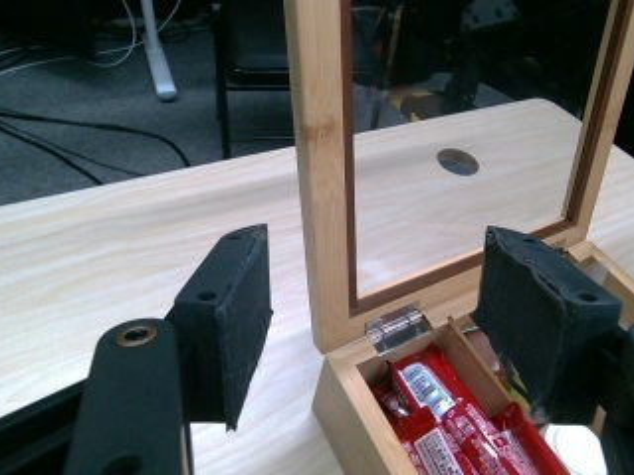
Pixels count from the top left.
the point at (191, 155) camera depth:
142.0 centimeters
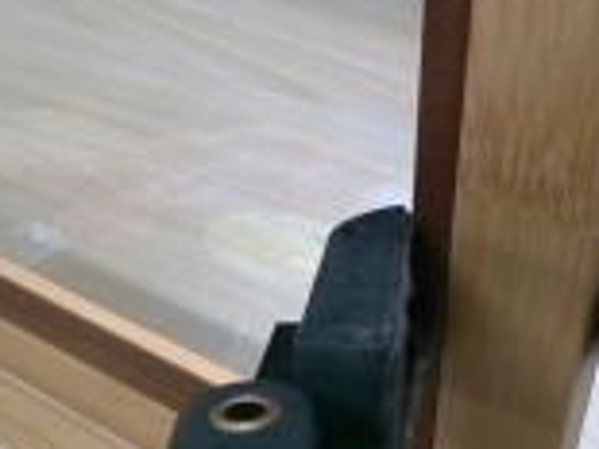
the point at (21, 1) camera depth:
40.3 centimeters
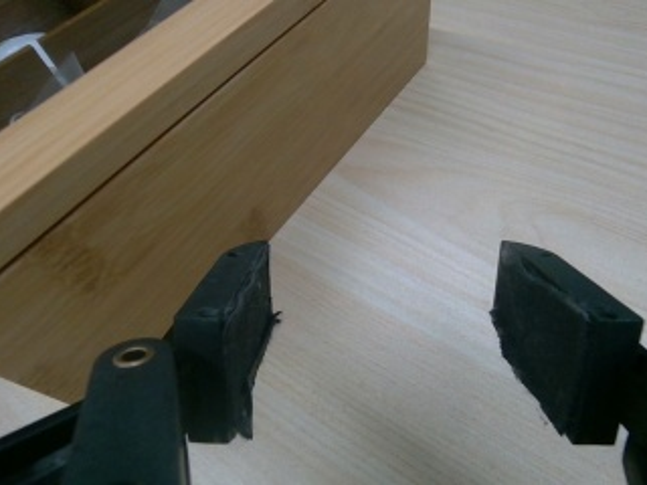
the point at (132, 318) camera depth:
14.0 centimeters
